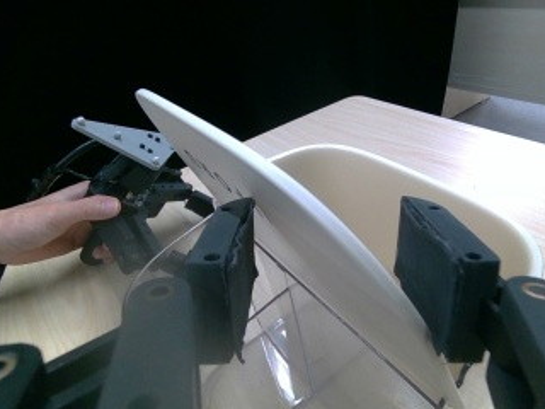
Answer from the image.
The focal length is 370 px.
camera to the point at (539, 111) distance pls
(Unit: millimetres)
1564 millimetres
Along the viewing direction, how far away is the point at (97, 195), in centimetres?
32.9 centimetres
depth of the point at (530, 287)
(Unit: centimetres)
6.6 centimetres
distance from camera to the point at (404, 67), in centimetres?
119.1 centimetres
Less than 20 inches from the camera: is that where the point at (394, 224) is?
yep
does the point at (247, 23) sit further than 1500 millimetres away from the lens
nope
